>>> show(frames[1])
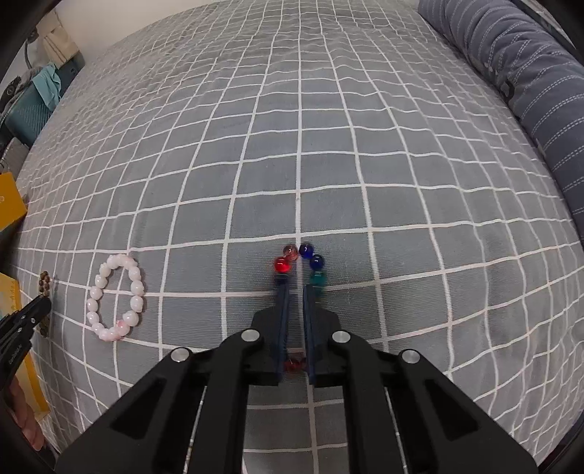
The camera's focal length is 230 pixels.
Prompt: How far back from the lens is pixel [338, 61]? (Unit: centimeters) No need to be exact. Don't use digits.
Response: Twenty-six centimetres.

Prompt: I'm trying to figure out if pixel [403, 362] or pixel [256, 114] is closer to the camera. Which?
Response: Pixel [403, 362].

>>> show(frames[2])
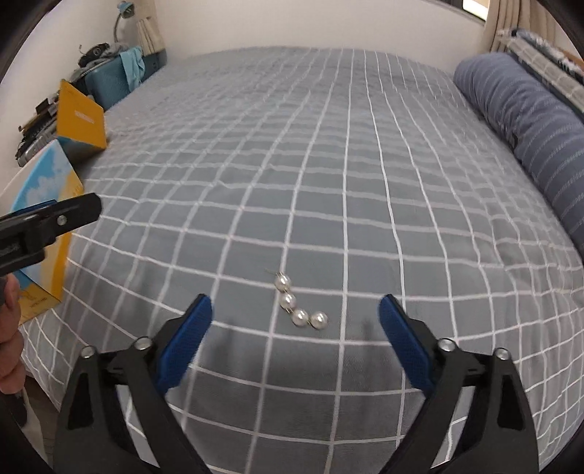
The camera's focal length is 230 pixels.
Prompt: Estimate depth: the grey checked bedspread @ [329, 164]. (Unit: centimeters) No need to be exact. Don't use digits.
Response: Twenty-six centimetres.

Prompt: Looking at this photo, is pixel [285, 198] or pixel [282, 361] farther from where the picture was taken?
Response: Pixel [285, 198].

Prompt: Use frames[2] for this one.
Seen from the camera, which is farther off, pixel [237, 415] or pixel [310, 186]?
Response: Pixel [310, 186].

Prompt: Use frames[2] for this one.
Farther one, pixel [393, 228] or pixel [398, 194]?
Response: Pixel [398, 194].

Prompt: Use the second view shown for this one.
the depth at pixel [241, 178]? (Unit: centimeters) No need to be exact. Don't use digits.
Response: Twenty-five centimetres.

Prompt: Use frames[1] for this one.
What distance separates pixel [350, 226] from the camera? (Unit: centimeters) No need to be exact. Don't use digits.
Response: Fifteen centimetres.

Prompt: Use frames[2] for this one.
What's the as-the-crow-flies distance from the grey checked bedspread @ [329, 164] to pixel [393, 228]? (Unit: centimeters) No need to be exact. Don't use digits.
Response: Eleven centimetres.

